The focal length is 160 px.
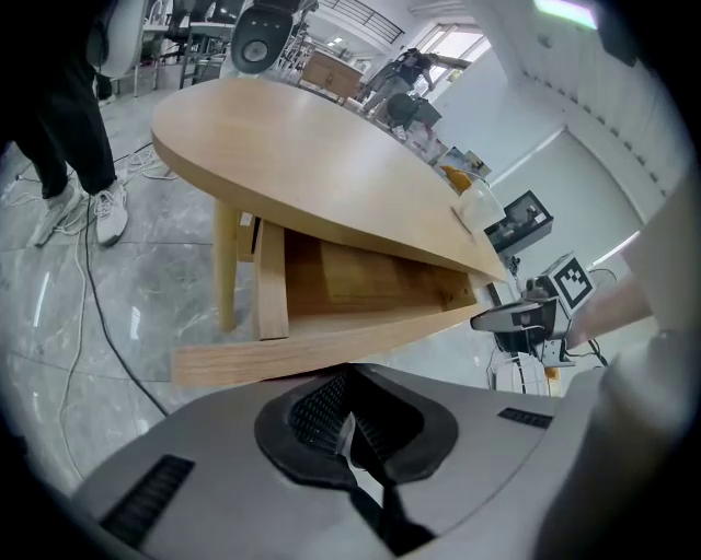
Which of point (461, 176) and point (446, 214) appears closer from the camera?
point (446, 214)

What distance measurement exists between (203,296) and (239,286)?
119mm

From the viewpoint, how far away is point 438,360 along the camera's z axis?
0.86 m

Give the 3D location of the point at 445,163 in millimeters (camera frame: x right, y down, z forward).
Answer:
(1510, -1984, 2214)

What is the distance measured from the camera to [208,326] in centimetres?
38.7

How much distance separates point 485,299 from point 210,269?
2.73 meters

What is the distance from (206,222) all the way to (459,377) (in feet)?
5.11

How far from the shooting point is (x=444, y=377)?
2.683ft

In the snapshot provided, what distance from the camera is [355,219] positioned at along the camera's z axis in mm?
110

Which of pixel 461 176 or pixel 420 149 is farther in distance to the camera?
pixel 420 149

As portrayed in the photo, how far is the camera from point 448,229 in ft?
0.76

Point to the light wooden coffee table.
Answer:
[318,153]

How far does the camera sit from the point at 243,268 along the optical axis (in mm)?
513

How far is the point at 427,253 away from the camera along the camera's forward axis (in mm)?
148

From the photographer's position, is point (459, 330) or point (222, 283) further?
point (459, 330)

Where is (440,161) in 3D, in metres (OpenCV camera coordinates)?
(1.472, -2.069, 2.274)

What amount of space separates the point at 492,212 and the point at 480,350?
1.48 m

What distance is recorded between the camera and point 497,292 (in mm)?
2079
